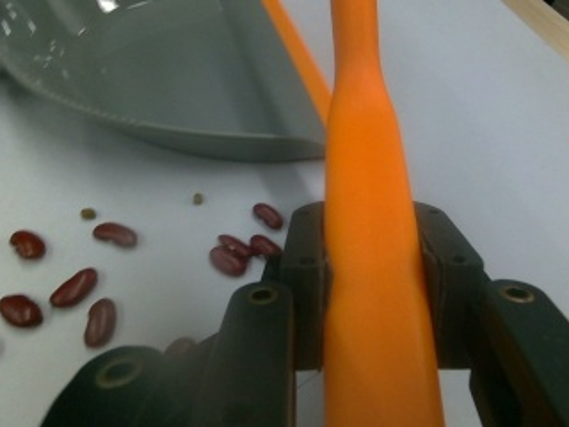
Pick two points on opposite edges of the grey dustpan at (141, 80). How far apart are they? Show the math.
Physical size ≈ 14.3 cm
Edges: (18, 80), (324, 80)
Apparent size = 324 − 18 = 306 px
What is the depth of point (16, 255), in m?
0.142
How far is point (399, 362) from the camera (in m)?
0.070
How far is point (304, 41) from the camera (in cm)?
25.1
